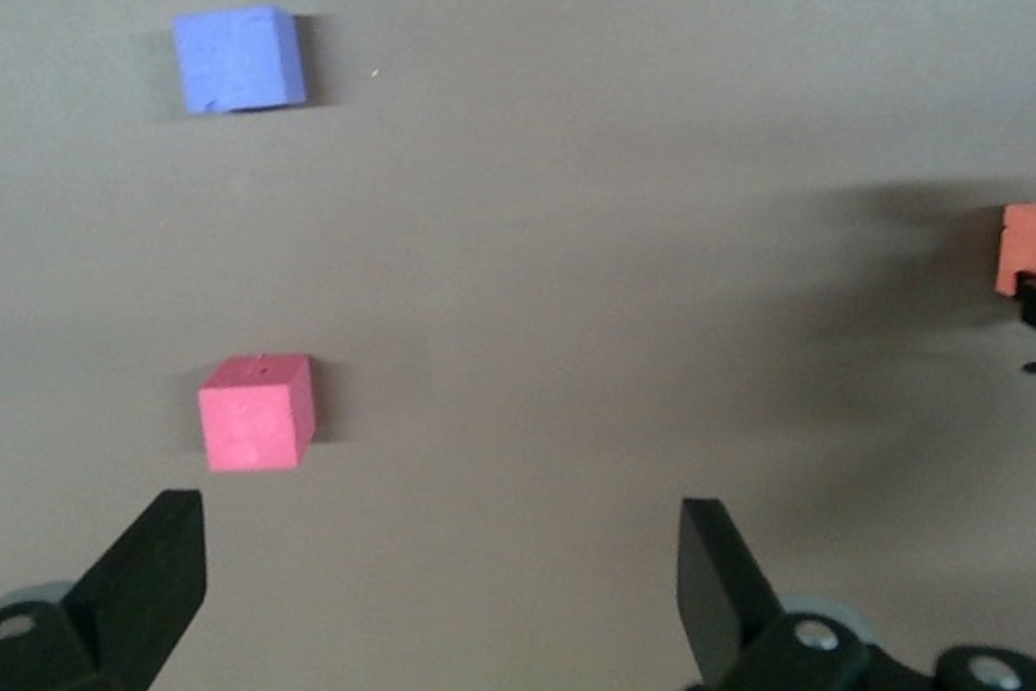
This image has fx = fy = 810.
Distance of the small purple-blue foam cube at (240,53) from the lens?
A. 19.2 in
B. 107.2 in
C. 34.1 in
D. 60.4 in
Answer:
A. 19.2 in
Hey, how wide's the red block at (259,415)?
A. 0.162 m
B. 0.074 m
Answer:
B. 0.074 m
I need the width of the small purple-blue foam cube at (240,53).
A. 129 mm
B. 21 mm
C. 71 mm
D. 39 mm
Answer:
C. 71 mm
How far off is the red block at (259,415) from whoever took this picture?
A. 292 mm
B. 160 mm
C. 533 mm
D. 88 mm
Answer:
C. 533 mm
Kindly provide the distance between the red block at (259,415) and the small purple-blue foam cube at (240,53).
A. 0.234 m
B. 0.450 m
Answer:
A. 0.234 m
